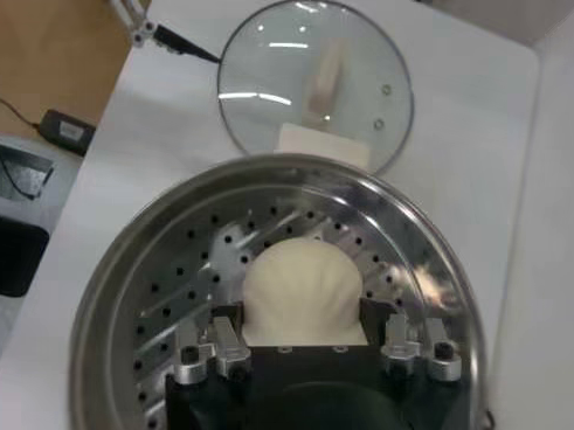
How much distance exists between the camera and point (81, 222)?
18.67 inches

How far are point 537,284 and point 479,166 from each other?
0.183 meters

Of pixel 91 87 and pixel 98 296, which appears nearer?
pixel 98 296

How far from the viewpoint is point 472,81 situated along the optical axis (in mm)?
598

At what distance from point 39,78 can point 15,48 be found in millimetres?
128

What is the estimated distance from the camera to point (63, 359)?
1.440ft

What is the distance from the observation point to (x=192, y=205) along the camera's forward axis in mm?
329

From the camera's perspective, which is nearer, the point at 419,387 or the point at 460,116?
the point at 419,387

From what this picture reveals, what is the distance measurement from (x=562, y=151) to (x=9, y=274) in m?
1.081

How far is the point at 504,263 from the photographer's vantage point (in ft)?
1.796

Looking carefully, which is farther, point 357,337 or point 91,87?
point 91,87

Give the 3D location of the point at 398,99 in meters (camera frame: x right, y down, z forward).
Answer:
(0.160, -0.166, 0.558)

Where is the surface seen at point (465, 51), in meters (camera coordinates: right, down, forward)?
(0.281, -0.256, 0.607)

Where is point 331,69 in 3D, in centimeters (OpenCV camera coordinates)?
(5.5, -18.1, 48.3)

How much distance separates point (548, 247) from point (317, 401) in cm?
49.4

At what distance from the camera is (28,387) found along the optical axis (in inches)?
16.82

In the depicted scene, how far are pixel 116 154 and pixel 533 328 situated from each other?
0.576 m

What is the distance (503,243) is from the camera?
553mm

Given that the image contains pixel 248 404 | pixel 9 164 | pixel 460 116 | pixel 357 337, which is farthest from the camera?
pixel 9 164

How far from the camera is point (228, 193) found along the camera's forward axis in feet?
1.110

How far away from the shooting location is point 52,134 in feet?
3.793

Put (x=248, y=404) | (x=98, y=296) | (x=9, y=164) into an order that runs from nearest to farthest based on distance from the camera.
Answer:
(x=248, y=404) → (x=98, y=296) → (x=9, y=164)

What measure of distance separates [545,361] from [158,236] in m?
0.460
